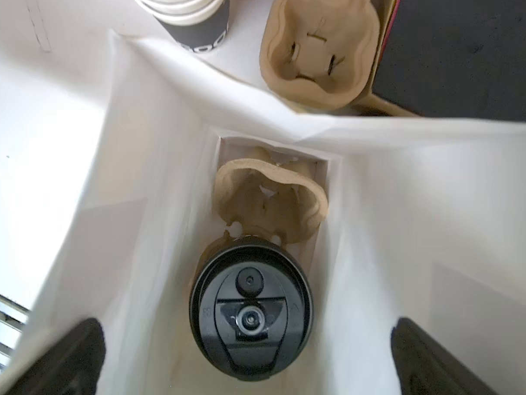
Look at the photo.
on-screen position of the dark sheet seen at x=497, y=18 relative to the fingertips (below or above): Above.
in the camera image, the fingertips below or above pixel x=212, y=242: Below.
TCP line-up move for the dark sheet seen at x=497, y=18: 24 cm to the right; 9 cm up.
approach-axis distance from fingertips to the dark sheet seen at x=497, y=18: 25 cm.
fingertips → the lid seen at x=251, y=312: 8 cm.
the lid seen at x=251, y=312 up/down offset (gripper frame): 6 cm down.
